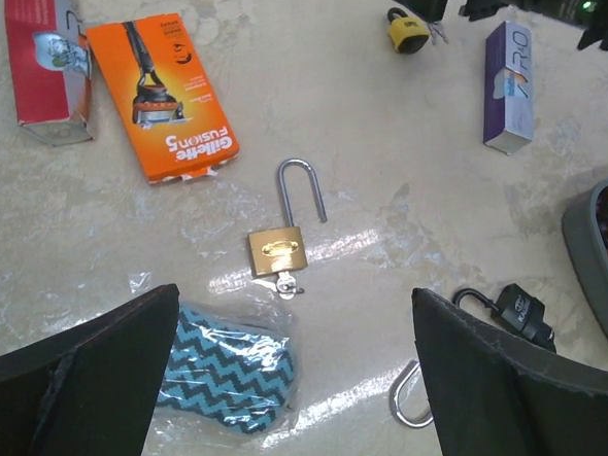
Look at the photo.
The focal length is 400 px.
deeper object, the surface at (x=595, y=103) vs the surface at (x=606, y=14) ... The surface at (x=595, y=103).
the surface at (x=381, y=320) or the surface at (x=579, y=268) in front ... The surface at (x=381, y=320).
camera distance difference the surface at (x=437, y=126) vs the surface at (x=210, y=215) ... 110 millimetres.
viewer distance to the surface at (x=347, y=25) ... 539 millimetres.
